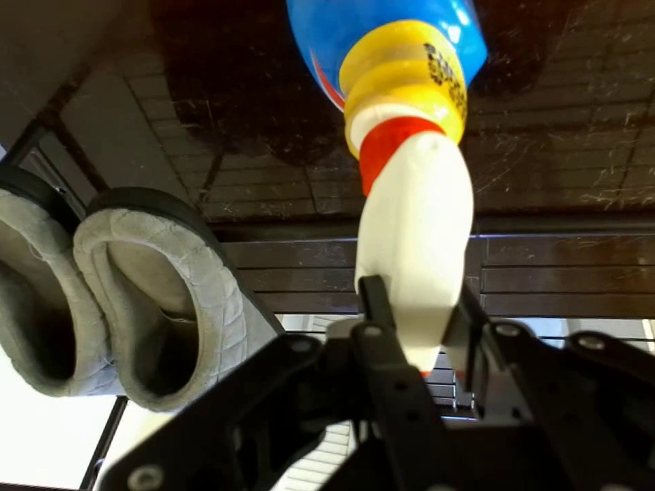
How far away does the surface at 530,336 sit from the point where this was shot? 12.6 centimetres
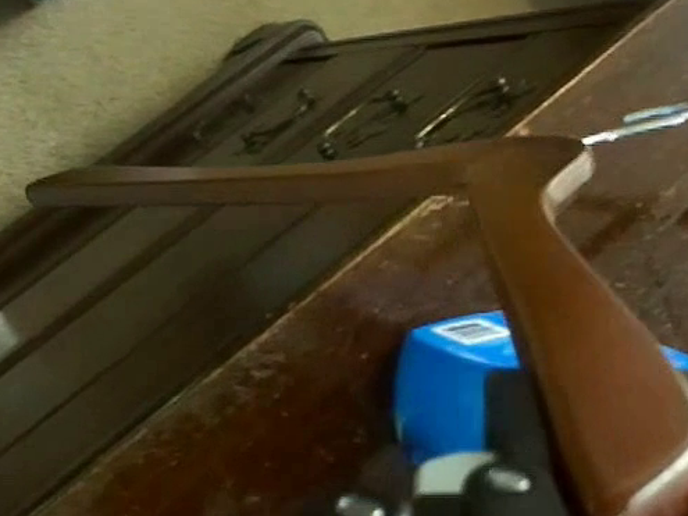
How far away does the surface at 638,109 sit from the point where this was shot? 53.7 centimetres
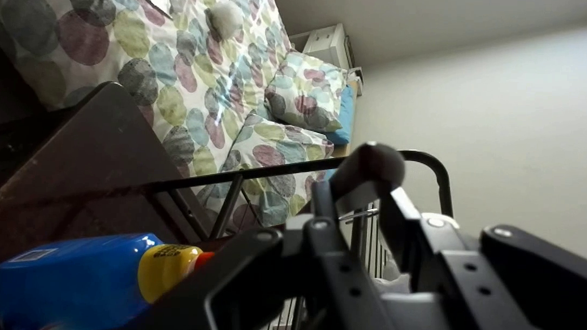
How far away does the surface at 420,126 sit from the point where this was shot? 265.7 centimetres
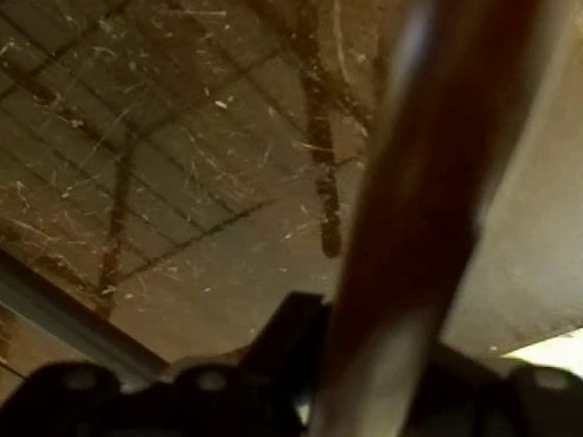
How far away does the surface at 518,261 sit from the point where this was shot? 48.6 centimetres
